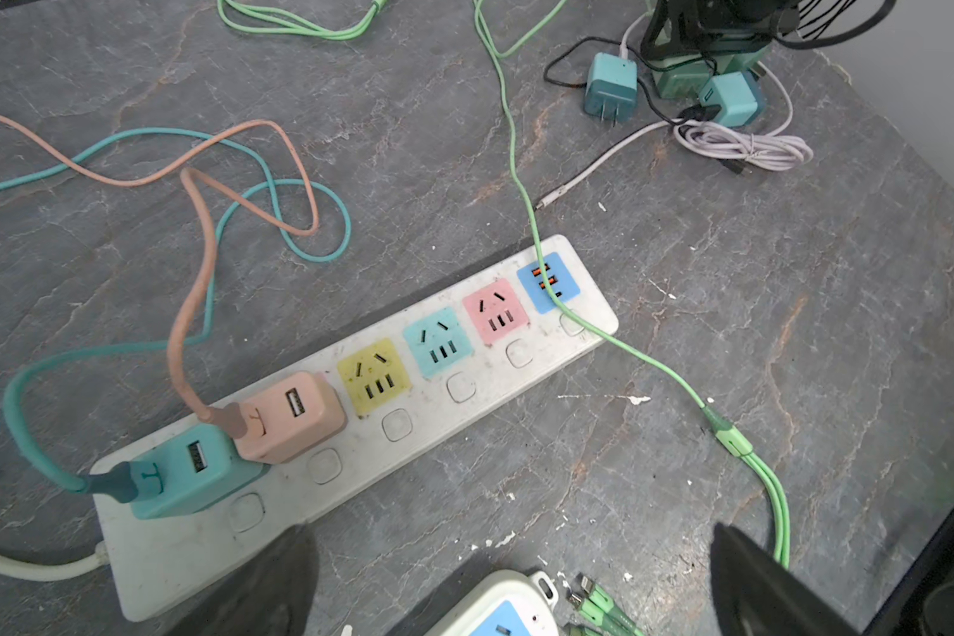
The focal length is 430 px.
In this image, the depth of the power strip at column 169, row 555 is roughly 21.0cm.
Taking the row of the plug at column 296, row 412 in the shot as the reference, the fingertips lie below it.
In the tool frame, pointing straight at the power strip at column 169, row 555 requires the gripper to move down.
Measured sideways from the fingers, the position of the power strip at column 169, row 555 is 16.9cm left.
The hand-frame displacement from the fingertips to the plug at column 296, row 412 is 10.1cm left, 4.6cm down and 9.7cm forward.
